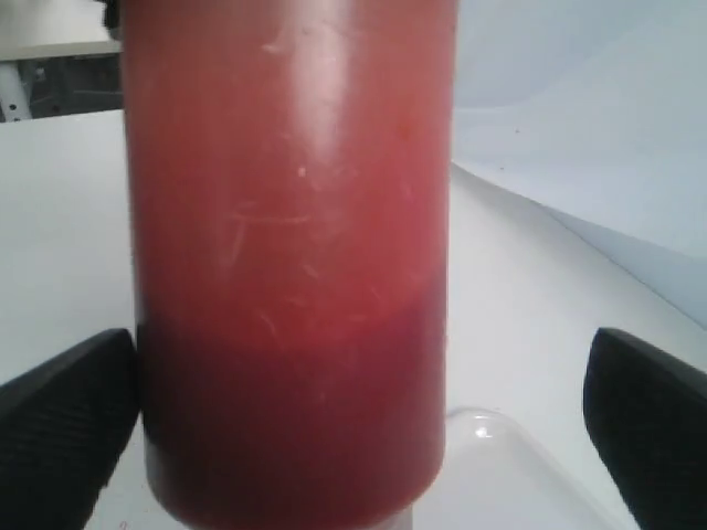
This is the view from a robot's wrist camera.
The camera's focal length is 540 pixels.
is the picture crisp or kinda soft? it's kinda soft, with blurry edges and not much fine detail.
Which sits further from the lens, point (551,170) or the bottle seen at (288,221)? point (551,170)
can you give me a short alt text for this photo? a shiny red cylinder up close in front of a white surface, with dark gripper fingers at the sides.
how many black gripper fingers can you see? there are two, one on each side.
